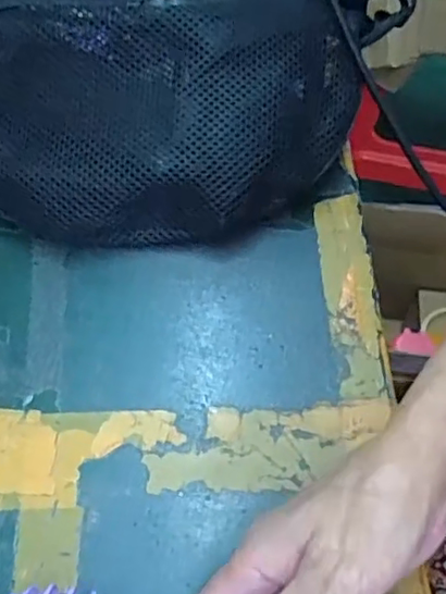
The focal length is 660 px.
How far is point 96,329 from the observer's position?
38.4cm

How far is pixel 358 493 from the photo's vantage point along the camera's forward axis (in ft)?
0.842

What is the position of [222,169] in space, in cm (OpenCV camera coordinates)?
(0.0, -7.2, 37.4)

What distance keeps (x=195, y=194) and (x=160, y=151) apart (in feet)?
0.100

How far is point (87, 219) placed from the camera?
1.281 feet

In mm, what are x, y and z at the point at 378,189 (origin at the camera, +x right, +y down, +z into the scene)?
(283, -196, 1212)

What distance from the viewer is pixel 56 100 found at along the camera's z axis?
0.382 meters

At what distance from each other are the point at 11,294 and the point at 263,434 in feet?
0.557

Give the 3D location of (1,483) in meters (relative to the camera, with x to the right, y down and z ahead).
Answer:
(-0.114, 0.096, 0.343)

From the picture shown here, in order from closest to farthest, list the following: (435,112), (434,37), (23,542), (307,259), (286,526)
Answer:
(286,526)
(23,542)
(307,259)
(434,37)
(435,112)

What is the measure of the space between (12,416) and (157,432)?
7.9 centimetres

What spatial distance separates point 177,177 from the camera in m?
0.371

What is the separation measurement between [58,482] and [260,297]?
15.2 cm

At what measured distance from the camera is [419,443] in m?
0.268

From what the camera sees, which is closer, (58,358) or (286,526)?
(286,526)

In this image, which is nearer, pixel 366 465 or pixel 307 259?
pixel 366 465

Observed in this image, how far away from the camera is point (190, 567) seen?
324mm

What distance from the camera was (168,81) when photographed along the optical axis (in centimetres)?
37.5

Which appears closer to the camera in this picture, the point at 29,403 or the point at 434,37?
the point at 29,403

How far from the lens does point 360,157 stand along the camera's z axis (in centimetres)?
117.6

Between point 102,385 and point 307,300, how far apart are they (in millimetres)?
128

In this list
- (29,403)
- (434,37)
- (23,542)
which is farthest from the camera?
(434,37)

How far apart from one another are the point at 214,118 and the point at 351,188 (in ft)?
0.355
